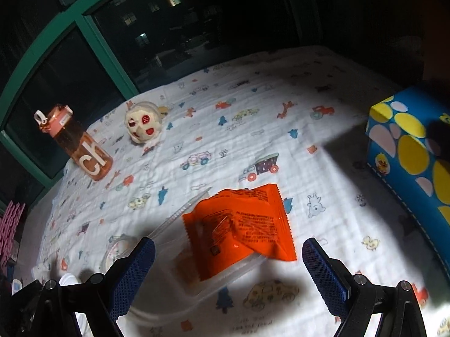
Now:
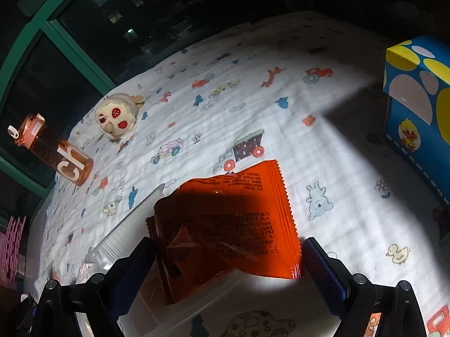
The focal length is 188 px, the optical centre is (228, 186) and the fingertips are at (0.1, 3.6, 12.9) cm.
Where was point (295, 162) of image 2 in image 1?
[300, 178]
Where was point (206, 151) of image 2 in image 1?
[232, 165]
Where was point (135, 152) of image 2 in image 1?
[162, 157]
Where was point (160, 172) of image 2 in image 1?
[190, 177]
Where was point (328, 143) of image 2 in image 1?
[324, 166]
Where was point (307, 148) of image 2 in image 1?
[310, 169]
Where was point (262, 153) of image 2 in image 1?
[277, 170]
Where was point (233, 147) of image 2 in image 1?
[255, 164]
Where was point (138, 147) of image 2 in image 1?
[165, 153]
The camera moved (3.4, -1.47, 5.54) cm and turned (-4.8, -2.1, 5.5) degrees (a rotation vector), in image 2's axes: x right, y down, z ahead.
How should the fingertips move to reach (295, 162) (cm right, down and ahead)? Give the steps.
In image 1: (300, 178)
Lens distortion: too large to triangulate
Depth by eye: about 14.5 cm
Right of the camera: about 5.4 cm
Down from the camera: about -2.0 cm
From the fingertips = (right, down, depth) - fingertips = (5.4, -2.0, 14.5) - (0.1, 3.6, 12.9) = (5.3, -5.6, 1.6) cm
Between the fingers? no
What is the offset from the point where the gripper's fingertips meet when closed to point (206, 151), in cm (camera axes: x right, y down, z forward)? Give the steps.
In image 1: (232, 165)
Lens distortion: small
Without the rotation = (232, 165) rotated by (4.8, 2.1, -5.5) degrees = (236, 148)
Shift in x = 236 - 206 = 30 px
Pixels from centre = 236 - 228 = 8 px
Depth = (focal length * move right - pixels from centre * move ahead) / shift = (188 * 3.4 - 8 * 5.54) / 30 = (639.2 - 44.32) / 30 = 594.88 / 30 = 19.8 cm
Right of the camera = (x - centre x) * depth / focal length = (206 - 228) * 19.8 / 188 = -2.3 cm
Down from the camera = (y - centre y) * depth / focal length = (151 - 186) * 19.8 / 188 = -3.7 cm
From the fingertips = (right, down, depth) - fingertips = (-2.3, -3.7, 19.8) - (0.1, 3.6, 12.9) = (-2.4, -7.3, 6.9) cm
Between the fingers? no
